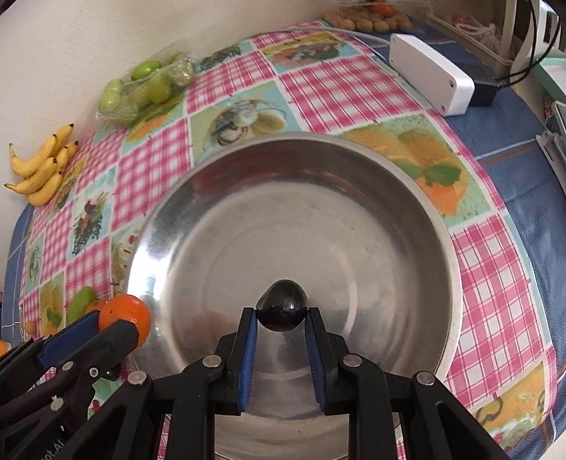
Input: How distant is the dark plum located at (282, 311) from the bowl located at (359, 178) (millimetres)?
Output: 110 mm.
Input: Between pixel (79, 151) and the dark plum located at (282, 311), which is further from where the shot was taken?
Output: Pixel (79, 151).
Input: Which is at a greater distance from the camera, the bowl located at (359, 178) or pixel (286, 406)?
Output: The bowl located at (359, 178).
Input: Depth-wise, pixel (251, 338) or pixel (332, 46): which comes first?
Output: Pixel (251, 338).
